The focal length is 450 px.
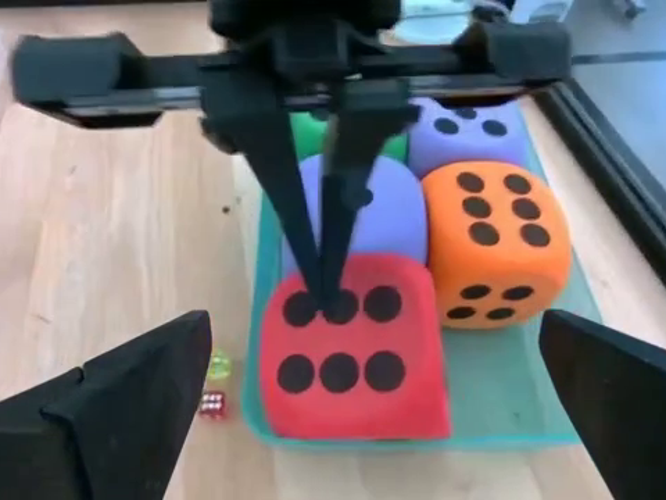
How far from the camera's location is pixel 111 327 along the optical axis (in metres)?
0.28

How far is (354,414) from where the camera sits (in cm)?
17.9

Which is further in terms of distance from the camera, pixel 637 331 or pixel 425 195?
pixel 637 331

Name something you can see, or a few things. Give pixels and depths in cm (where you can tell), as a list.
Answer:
- red die [357, 364]: 18.6 cm
- orange die [494, 243]: 23.6 cm
- green die [307, 132]
- teal tray [504, 382]: 27.8 cm

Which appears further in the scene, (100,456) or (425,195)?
(425,195)

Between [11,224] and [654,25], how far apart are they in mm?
2904

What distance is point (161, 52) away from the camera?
0.45 metres

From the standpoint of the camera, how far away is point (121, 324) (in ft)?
0.92

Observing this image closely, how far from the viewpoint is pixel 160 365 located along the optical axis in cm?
8.2

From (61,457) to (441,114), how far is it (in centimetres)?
28.3

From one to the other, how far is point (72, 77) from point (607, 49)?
256.3 cm

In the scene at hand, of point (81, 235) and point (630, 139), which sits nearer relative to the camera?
point (81, 235)

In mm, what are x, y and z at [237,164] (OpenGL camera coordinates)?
(-78, 70, -369)

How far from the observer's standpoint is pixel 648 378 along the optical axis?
0.244 ft

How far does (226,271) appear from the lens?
310mm

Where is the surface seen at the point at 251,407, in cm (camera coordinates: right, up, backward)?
(-4.7, -9.1, -25.8)

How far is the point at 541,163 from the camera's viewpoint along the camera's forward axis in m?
0.40

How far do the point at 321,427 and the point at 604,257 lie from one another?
272 mm
